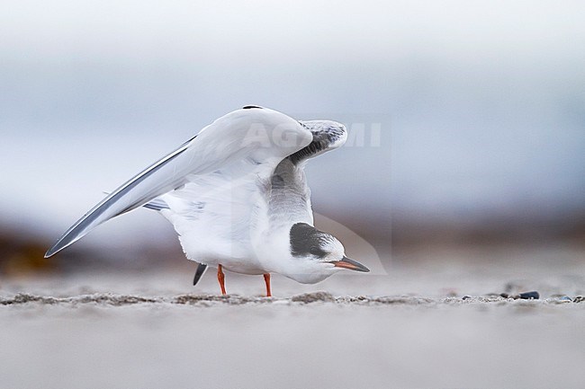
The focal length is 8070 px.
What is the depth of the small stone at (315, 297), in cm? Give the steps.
Edges: (291, 299), (333, 296)
Actual size ≈ 3.7 cm
Size in the image = √((333 − 291)² + (299 − 296)²) = 42 px
Depth = focal length × actual size / size in the image = 8070 × 3.7 / 42 = 710.9 cm
